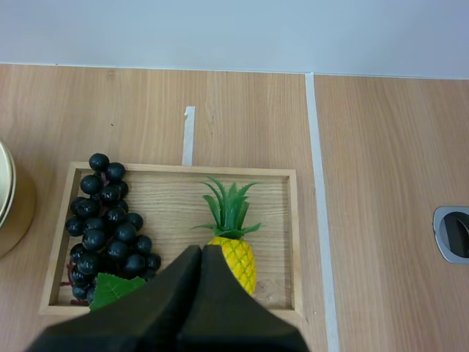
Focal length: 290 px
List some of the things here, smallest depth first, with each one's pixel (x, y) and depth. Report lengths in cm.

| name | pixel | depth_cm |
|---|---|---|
| black grape bunch | [111, 243] | 26.9 |
| yellow toy pineapple | [229, 210] | 27.6 |
| round beige container | [15, 221] | 29.0 |
| wooden tray | [170, 202] | 32.9 |

